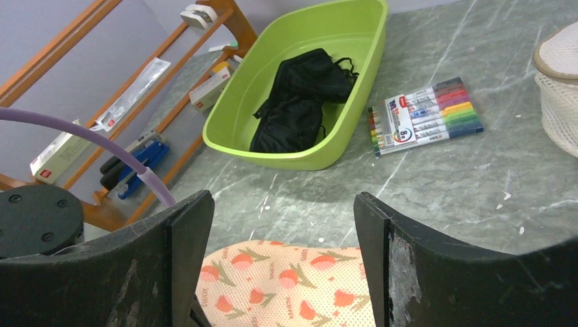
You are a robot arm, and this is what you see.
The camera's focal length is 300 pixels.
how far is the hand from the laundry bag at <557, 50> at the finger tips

roughly 36.0 centimetres

